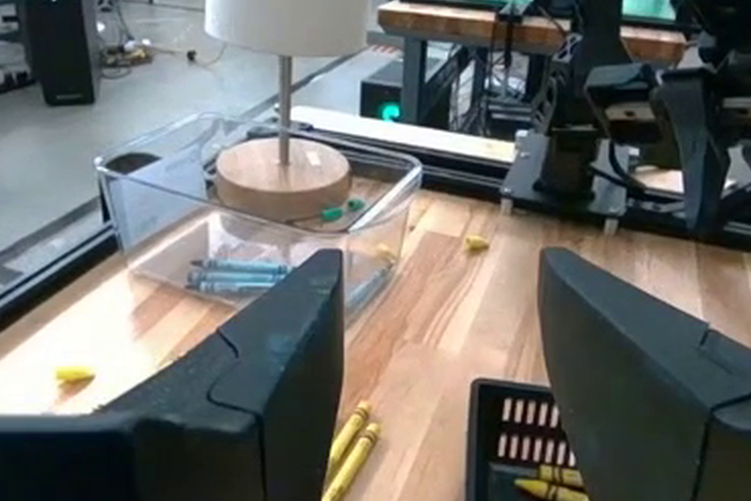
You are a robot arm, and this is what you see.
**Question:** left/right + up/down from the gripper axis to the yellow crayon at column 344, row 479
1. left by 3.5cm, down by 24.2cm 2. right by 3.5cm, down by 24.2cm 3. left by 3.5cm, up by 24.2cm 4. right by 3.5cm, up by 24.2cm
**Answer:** 1

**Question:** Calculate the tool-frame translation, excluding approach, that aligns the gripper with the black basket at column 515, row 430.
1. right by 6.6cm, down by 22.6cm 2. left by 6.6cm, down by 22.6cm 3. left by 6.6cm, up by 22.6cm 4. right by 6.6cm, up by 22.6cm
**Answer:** 1

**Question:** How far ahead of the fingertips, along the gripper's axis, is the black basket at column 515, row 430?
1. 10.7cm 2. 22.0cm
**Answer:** 2

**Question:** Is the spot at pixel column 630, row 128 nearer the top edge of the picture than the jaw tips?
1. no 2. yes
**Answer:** 2

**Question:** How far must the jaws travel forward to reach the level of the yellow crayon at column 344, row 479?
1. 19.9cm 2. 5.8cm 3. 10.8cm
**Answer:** 1

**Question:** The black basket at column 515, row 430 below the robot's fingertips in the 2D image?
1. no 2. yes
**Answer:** 2

